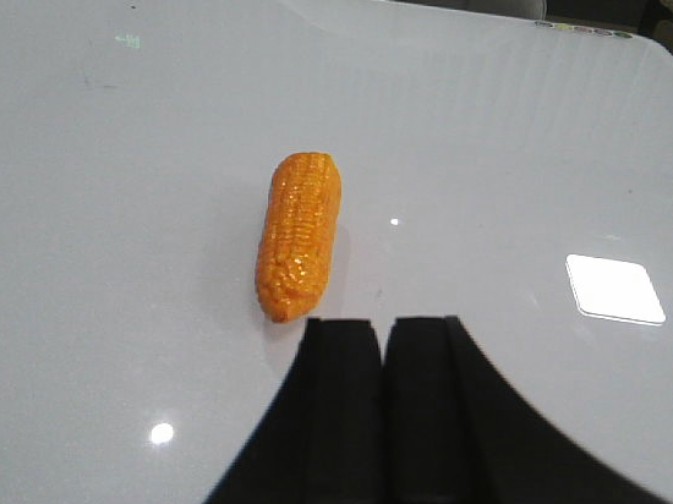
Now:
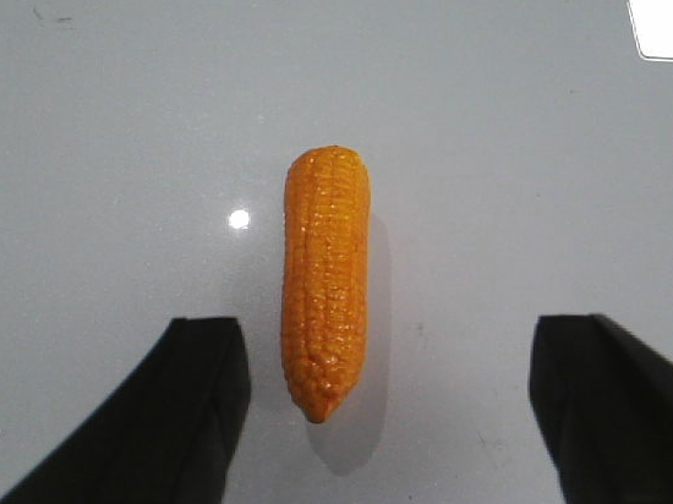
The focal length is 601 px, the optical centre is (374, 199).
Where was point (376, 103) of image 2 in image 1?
[345, 158]
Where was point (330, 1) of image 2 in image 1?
[315, 101]
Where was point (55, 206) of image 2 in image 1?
[66, 186]
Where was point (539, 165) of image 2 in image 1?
[473, 205]
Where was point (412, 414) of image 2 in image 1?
hidden
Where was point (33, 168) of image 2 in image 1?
[53, 163]
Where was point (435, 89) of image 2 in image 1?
[393, 155]
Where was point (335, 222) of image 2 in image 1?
[308, 186]
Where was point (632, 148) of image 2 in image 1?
[546, 203]
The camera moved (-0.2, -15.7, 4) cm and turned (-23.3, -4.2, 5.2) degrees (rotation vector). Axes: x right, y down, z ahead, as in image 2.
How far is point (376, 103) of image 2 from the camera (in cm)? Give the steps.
Same point in image 1: (345, 158)
Lens distortion: small
Without the rotation = (345, 158) rotated by (23.3, 4.2, -5.2) degrees = (373, -108)
Parallax in y = -108 - 103 = -211 px
Pixels from centre = -108 - 199 = -307 px
Depth = (focal length · move down - pixels from centre · move ahead) / parallax = (601 · (-15.7) - (-307) · 4) / (-211) = (-9435.7 - (-1228)) / (-211) = -8207.7 / (-211) = 38.9 cm
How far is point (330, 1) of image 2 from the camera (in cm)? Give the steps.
Same point in image 1: (315, 101)
Lens distortion: small
Without the rotation = (315, 101) rotated by (23.3, 4.2, -5.2) degrees = (331, -178)
Parallax in y = -178 - 1 = -179 px
Pixels from centre = -178 - 199 = -377 px
Depth = (focal length · move down - pixels from centre · move ahead) / parallax = (601 · (-15.7) - (-377) · 4) / (-179) = (-9435.7 - (-1508)) / (-179) = -7927.7 / (-179) = 44.3 cm
